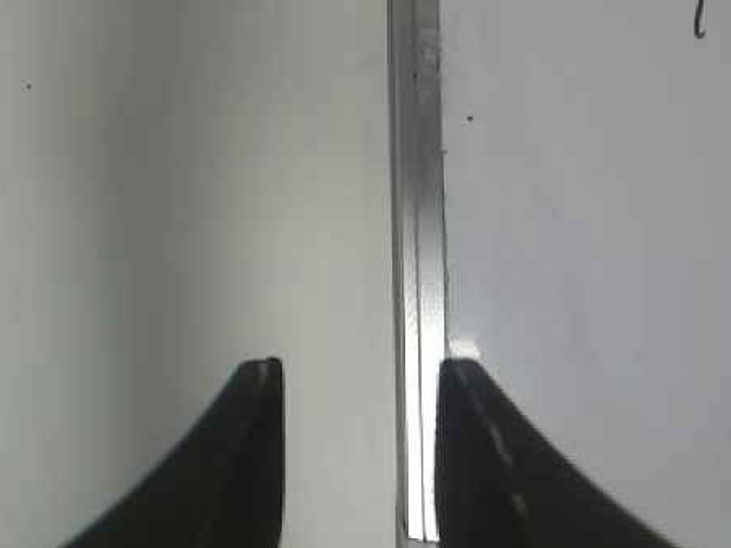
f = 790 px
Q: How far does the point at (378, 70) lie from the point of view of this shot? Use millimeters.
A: 306 millimeters
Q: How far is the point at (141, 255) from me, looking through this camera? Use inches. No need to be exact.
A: 12 inches
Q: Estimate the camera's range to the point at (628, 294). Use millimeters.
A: 316 millimeters
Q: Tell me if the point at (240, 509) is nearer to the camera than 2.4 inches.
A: no
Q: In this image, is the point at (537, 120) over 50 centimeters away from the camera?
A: no
